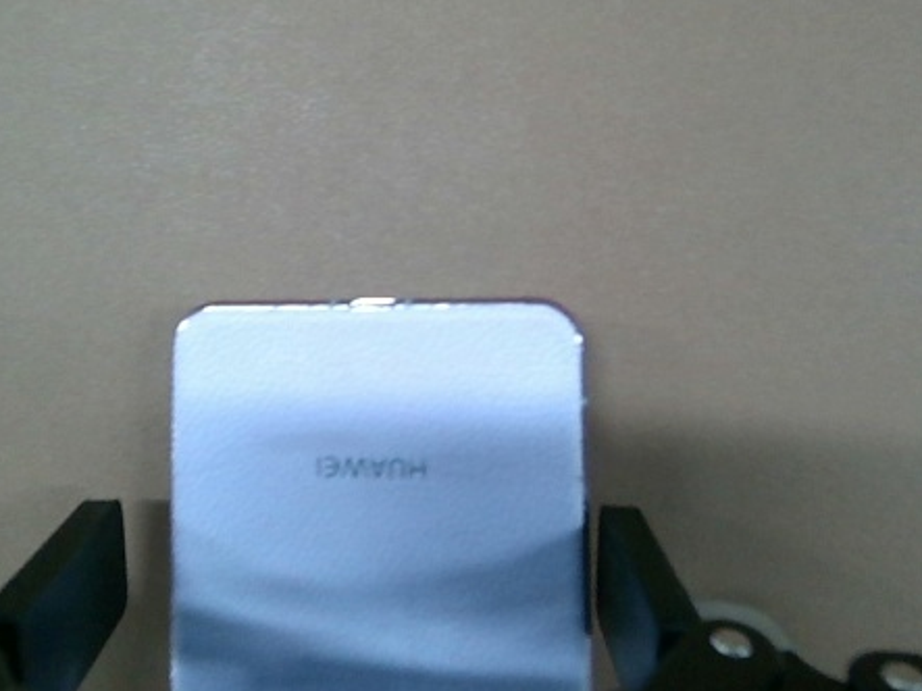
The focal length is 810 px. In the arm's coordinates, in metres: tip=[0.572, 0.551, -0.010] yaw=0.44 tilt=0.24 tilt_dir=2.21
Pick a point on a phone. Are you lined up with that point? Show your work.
Phone: pixel (381, 510)
Going straight down, the gripper lands at: (368, 525)
Offset right in the image ≈ 0.005 m
Offset up in the image ≈ 0.009 m
Image right, in the arm's axes = (cos(yaw), sin(yaw)) = (cos(0.44), sin(0.44)) = (0.905, 0.426)
Image up, in the arm's axes = (-sin(yaw), cos(yaw)) = (-0.426, 0.905)
Move = offset right * image right + offset up * image up = 0.005 * (0.905, 0.426) + 0.009 * (-0.426, 0.905) = (0.001, 0.010) m
Goal = tip + move = (0.572, 0.551) + (0.001, 0.010) = (0.573, 0.561) m
Distance to move = sqrt(0.001^2 + 0.010^2) = 0.010 m
Lined up (within 0.02 m)? 0.010 < 0.02, so yes
